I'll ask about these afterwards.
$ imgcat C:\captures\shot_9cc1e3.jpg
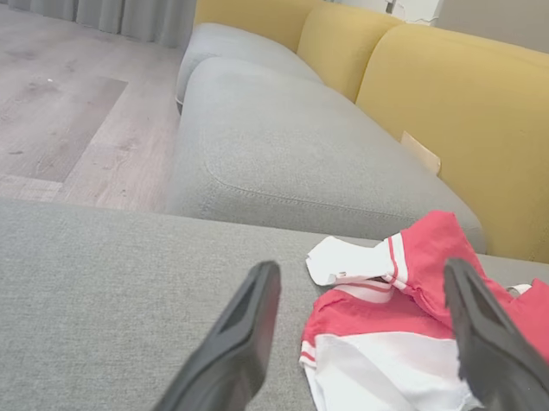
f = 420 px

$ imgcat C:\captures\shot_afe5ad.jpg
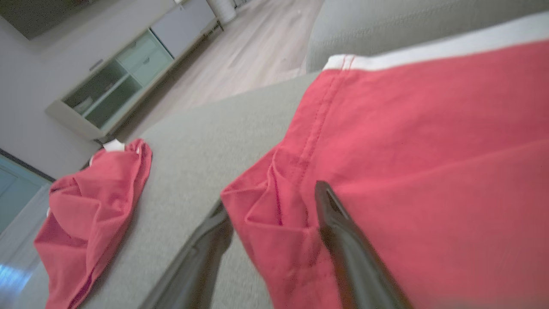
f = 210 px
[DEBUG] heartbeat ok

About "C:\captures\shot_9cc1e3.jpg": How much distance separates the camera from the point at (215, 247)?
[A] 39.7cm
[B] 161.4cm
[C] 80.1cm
A
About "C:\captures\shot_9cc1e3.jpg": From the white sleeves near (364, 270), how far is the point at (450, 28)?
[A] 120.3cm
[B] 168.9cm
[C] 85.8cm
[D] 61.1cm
B
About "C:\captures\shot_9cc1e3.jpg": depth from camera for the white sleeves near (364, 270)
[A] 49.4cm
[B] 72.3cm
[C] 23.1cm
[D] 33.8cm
D
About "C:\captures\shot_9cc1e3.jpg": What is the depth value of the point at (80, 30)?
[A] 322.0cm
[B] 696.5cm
A
